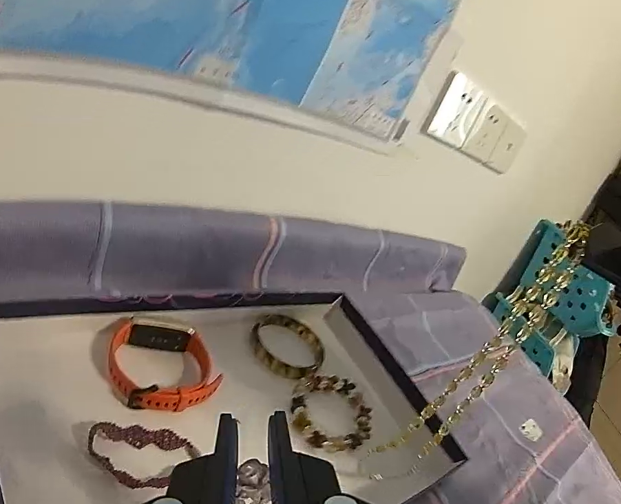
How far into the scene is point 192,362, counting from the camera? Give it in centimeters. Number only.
27
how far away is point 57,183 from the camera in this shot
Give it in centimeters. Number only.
28
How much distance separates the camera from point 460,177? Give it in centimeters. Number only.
58
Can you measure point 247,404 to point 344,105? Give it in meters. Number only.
0.29
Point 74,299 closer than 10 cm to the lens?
No.
